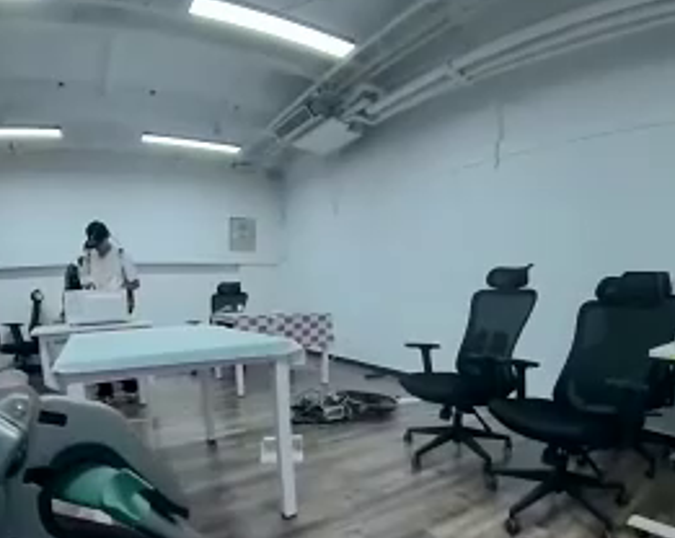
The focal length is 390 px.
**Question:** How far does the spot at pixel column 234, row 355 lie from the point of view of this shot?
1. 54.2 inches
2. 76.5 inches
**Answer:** 1.

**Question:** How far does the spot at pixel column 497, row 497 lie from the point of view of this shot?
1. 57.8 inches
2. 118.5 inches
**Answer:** 1.

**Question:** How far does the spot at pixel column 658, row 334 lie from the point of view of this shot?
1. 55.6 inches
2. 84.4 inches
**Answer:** 1.

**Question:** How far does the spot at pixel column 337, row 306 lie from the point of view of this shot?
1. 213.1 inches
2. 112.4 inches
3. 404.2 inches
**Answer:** 1.

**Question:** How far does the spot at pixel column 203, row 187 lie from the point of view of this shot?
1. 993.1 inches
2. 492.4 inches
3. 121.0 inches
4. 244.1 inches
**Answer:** 4.

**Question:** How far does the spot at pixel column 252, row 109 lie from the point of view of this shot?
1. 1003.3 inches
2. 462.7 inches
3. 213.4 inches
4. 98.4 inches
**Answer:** 3.

